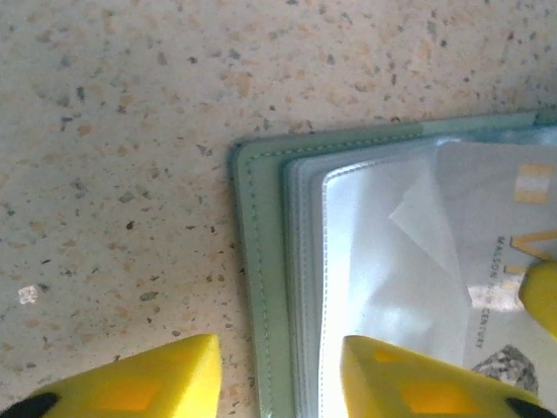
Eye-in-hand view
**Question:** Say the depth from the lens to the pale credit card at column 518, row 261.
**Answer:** 4.7 inches

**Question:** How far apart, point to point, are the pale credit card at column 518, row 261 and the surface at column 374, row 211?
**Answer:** 2.0 inches

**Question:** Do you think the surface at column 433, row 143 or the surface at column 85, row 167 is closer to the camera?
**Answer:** The surface at column 85, row 167

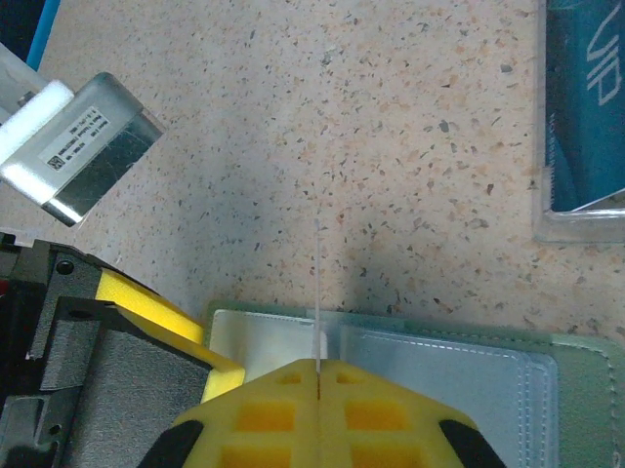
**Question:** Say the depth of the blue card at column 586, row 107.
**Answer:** 3.6 inches

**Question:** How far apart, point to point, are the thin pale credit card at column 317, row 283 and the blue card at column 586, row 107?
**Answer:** 4.1 inches

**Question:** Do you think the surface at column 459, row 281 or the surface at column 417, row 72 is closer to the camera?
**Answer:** The surface at column 459, row 281

